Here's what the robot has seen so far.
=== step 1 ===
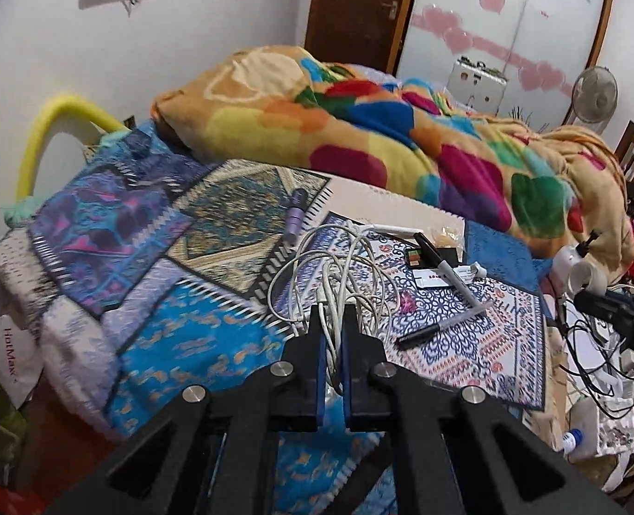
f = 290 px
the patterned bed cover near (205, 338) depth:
0.25 meters
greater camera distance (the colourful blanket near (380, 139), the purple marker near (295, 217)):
the colourful blanket
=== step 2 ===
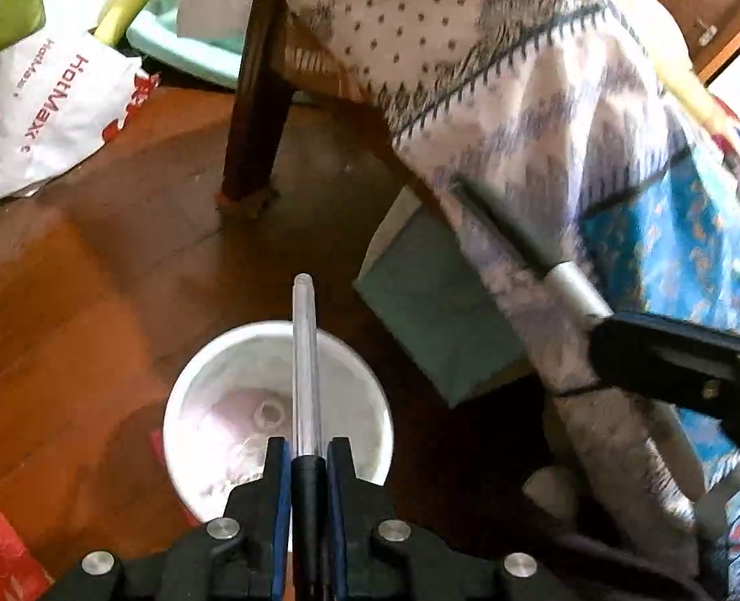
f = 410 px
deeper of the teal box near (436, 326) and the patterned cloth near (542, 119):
the teal box
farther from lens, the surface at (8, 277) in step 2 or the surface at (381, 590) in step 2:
the surface at (8, 277) in step 2
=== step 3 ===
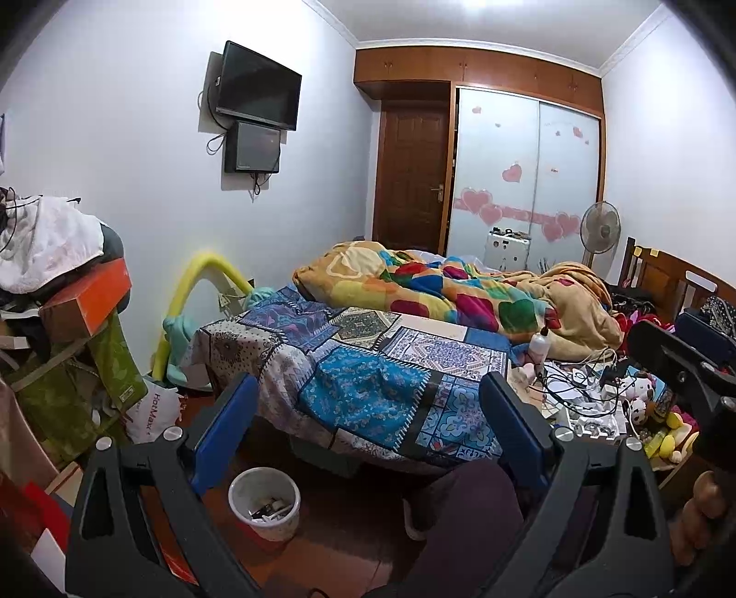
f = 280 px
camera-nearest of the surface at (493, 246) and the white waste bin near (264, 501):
the white waste bin near (264, 501)
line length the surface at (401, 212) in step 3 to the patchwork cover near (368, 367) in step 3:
2.84 meters
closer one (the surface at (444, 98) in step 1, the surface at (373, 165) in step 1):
the surface at (373, 165) in step 1
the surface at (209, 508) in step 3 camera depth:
0.59 meters
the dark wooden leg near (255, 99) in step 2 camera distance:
0.42 meters
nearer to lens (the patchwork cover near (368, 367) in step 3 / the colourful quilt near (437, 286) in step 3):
the patchwork cover
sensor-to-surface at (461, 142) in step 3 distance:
2.21 meters
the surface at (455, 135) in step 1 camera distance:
0.46 meters
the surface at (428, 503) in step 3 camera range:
0.44 meters
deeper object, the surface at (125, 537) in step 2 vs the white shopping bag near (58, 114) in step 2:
the white shopping bag near (58, 114) in step 2
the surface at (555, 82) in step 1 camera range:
1.24 meters
